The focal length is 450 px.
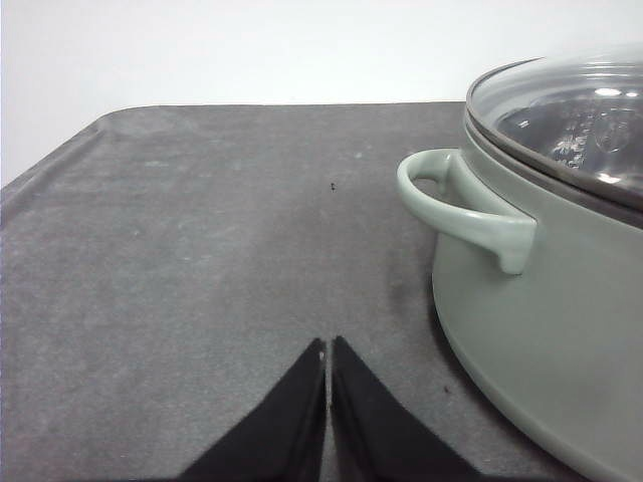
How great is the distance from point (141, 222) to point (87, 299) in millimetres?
107

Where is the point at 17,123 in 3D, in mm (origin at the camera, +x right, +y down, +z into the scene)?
(-501, -186, 723)

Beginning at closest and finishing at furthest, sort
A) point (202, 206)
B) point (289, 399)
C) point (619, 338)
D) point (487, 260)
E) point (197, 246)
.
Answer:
1. point (289, 399)
2. point (619, 338)
3. point (487, 260)
4. point (197, 246)
5. point (202, 206)

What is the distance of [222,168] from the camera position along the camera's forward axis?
517mm

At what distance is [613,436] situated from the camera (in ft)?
0.555

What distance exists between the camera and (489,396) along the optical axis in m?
0.228

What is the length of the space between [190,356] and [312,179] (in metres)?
0.258

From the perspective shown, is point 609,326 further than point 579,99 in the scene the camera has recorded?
No

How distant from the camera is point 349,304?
31.8 cm

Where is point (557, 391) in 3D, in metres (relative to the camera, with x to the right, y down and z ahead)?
(0.089, 0.060, 0.184)

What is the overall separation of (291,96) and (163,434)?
0.569 m

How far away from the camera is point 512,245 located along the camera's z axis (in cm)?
17.1

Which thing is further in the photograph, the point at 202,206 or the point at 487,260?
the point at 202,206

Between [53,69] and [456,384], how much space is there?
0.730 metres

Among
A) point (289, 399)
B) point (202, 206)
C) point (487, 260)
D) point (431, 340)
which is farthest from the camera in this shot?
point (202, 206)

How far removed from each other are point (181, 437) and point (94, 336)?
105mm

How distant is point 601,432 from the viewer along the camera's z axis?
6.81 inches

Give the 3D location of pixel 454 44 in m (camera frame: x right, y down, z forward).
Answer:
(0.173, -0.283, 0.662)

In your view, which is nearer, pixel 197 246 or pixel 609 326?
pixel 609 326

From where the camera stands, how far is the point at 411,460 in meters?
0.061

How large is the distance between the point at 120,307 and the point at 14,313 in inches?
2.82

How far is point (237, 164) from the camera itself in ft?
1.732

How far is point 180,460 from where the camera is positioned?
0.225 meters
